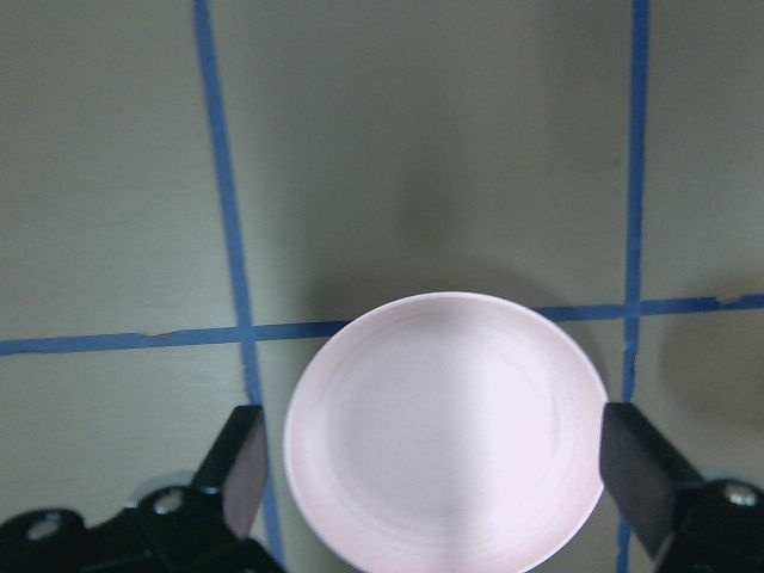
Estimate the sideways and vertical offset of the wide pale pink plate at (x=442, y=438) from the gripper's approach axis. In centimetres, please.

The gripper should go 1.7 centimetres to the right and 10.1 centimetres down.

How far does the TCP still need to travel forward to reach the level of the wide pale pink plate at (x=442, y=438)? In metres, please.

0.186 metres more.

